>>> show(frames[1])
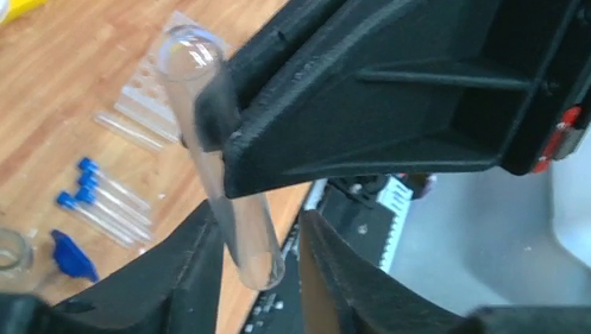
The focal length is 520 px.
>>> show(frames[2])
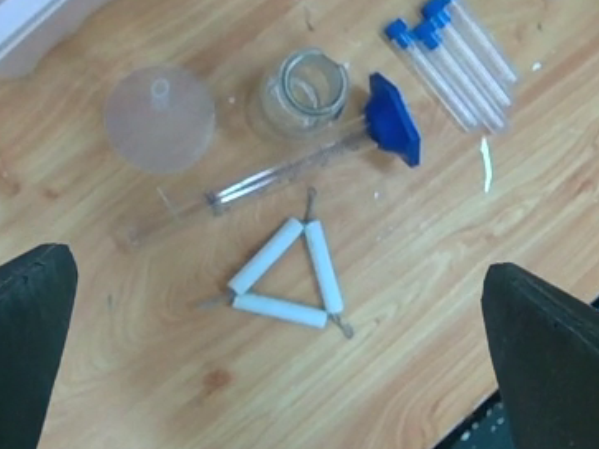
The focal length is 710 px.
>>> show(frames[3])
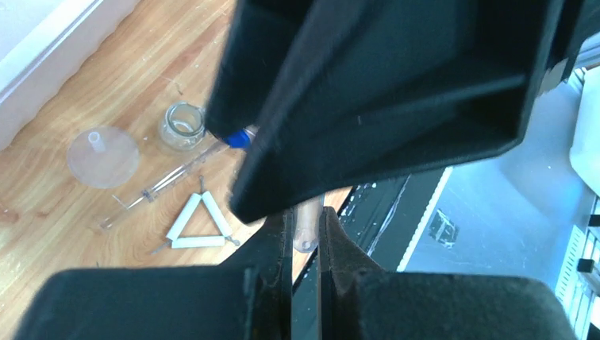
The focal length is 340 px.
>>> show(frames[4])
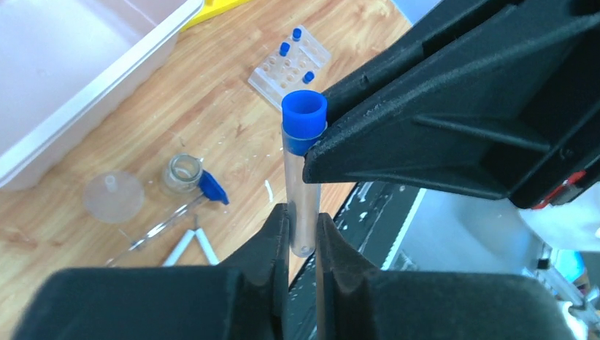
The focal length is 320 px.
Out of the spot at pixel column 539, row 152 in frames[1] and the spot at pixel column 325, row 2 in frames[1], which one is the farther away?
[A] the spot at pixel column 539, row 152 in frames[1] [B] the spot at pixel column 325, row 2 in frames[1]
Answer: [A] the spot at pixel column 539, row 152 in frames[1]
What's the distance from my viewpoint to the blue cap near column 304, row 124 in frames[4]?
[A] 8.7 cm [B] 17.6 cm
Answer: [A] 8.7 cm
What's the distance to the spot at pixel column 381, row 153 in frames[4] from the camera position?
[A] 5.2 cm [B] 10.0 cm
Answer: [B] 10.0 cm
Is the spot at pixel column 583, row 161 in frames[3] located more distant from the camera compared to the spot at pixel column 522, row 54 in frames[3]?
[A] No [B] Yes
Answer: [B] Yes
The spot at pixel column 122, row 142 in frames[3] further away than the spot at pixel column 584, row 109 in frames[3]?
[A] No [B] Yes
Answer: [A] No
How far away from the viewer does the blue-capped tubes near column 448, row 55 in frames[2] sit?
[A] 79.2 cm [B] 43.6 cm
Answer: [B] 43.6 cm
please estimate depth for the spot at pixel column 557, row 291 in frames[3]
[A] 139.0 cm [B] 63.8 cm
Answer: [B] 63.8 cm
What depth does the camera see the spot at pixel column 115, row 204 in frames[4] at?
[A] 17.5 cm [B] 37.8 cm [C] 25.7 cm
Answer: [B] 37.8 cm
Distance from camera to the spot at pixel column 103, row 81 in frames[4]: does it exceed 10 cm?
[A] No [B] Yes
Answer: [B] Yes
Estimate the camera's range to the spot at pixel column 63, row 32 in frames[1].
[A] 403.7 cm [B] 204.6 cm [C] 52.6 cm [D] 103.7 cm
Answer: [C] 52.6 cm
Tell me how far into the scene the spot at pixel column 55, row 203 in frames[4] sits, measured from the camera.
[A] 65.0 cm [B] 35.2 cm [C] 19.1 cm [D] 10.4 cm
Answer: [B] 35.2 cm
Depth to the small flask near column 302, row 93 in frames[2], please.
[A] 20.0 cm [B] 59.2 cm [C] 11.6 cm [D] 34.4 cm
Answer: [D] 34.4 cm
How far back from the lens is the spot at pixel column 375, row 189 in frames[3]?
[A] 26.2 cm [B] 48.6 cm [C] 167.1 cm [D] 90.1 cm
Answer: [B] 48.6 cm
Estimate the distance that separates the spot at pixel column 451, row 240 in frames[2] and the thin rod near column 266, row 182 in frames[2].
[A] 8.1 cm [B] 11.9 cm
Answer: [B] 11.9 cm
